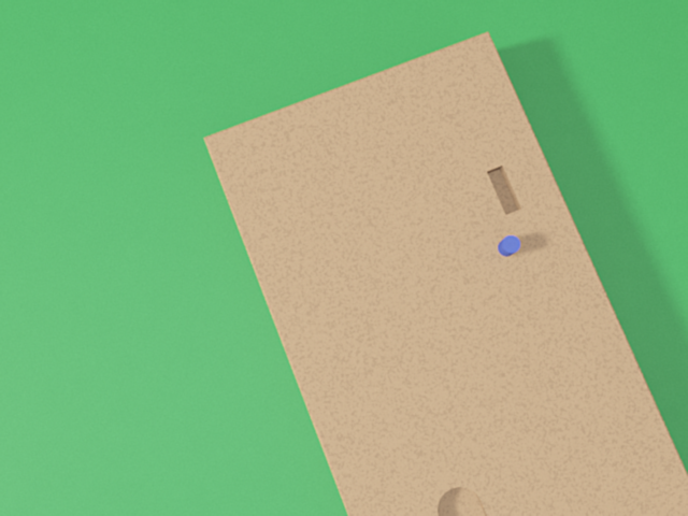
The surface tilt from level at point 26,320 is 0 degrees.
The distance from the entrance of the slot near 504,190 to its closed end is 0.005 m.
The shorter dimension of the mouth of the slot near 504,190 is 0.006 m.
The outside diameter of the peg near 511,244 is 0.006 m.
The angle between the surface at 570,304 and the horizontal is 0 degrees.
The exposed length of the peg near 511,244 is 0.008 m.
